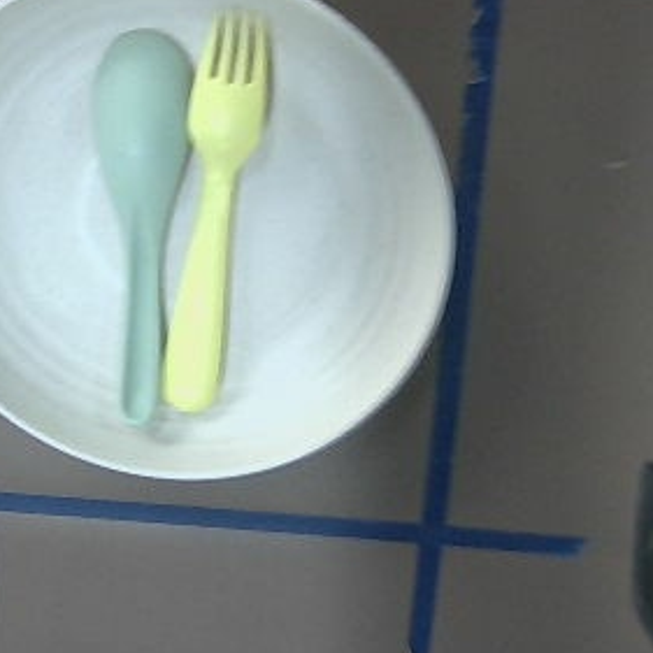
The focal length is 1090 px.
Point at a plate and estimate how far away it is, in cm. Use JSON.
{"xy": [8, 245], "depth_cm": 41.3}
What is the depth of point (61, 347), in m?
0.43
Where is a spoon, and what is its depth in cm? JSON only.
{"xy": [142, 82], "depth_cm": 37.7}
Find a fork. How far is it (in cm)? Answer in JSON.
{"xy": [228, 94], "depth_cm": 37.3}
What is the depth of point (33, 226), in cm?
41.2
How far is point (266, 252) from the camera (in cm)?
41.0
